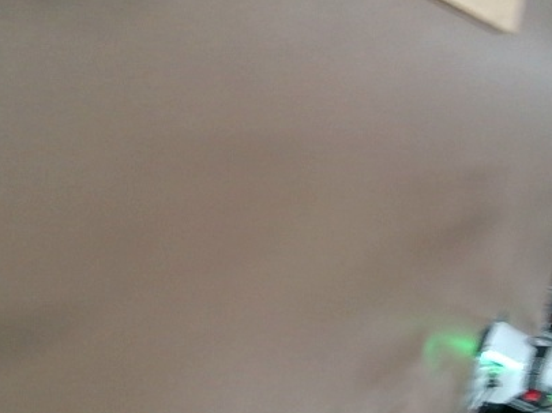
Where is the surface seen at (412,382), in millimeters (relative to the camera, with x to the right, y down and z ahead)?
(249, 322, 931)

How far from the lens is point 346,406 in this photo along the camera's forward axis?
2.456 feet

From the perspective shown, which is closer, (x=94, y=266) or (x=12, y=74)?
(x=12, y=74)

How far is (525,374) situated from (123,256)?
3.505 feet

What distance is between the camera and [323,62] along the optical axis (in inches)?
20.92

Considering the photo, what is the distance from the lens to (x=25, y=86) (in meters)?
0.33

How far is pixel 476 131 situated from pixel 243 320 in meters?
0.57

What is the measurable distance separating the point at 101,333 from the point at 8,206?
121mm

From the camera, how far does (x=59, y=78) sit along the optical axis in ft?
1.13

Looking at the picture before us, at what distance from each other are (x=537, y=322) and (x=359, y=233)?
133.5 centimetres

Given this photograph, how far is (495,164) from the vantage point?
1.00m

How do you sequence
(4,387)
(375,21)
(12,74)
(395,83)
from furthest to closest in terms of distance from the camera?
(395,83) → (375,21) → (4,387) → (12,74)

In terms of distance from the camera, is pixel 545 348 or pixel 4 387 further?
pixel 545 348

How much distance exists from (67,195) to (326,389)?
18.08 inches

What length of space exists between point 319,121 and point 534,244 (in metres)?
1.11

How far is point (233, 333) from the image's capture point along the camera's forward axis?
52.1 cm

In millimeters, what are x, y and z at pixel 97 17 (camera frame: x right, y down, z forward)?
(-112, -119, 353)

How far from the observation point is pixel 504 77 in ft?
3.04

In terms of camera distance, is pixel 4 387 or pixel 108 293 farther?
pixel 108 293

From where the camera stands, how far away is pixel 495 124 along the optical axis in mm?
947

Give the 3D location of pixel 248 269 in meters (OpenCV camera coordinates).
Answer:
(-0.026, 0.061, 0.516)

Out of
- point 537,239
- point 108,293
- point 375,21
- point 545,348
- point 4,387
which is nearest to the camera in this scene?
point 4,387

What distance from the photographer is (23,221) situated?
13.60 inches
